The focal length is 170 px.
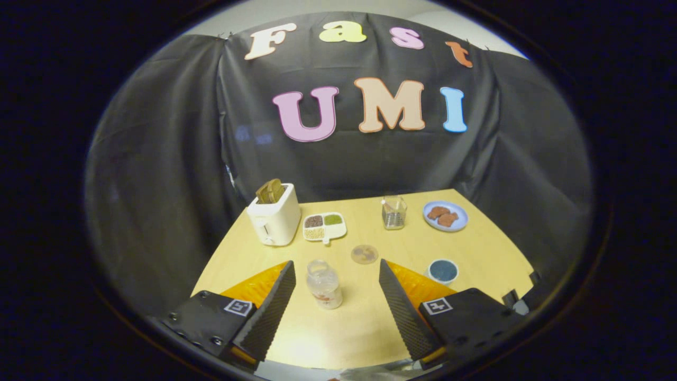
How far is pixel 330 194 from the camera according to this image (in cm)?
91.7

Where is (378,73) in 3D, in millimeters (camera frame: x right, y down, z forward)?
(168, -661, 593)

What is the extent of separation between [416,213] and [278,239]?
1.782ft

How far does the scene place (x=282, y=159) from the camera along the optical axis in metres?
0.804

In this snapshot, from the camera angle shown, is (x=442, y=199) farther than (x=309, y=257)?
Yes

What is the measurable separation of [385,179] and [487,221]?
56.9 cm

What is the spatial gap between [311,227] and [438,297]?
1.825ft

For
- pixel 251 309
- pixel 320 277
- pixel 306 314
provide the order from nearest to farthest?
pixel 251 309 < pixel 320 277 < pixel 306 314

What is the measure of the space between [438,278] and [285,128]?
886 millimetres

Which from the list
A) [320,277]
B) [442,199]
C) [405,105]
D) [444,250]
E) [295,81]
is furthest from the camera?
[442,199]

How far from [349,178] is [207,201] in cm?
75.2

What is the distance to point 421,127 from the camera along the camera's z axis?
738 millimetres

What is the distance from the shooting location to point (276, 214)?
0.479 m

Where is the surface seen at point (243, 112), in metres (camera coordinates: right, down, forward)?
(-0.493, -0.483, 0.659)

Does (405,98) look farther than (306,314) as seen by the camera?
Yes

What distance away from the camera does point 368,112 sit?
706 mm

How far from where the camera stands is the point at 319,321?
0.298 metres

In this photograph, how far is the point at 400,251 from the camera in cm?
49.6

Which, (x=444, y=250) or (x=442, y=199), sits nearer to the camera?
(x=444, y=250)

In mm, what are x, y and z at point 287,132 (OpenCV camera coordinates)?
(-262, -353, 739)

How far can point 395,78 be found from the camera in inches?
23.82

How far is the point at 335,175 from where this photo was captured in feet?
2.845

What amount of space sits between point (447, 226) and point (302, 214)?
1.909 feet
